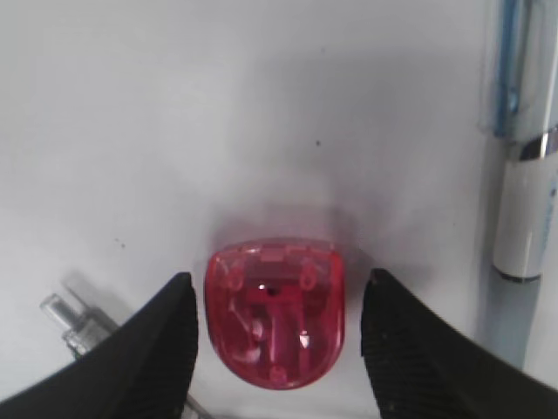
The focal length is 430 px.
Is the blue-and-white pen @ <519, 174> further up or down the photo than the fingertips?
up
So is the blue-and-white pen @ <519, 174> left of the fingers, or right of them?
right
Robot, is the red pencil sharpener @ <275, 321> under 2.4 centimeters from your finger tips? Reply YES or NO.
YES
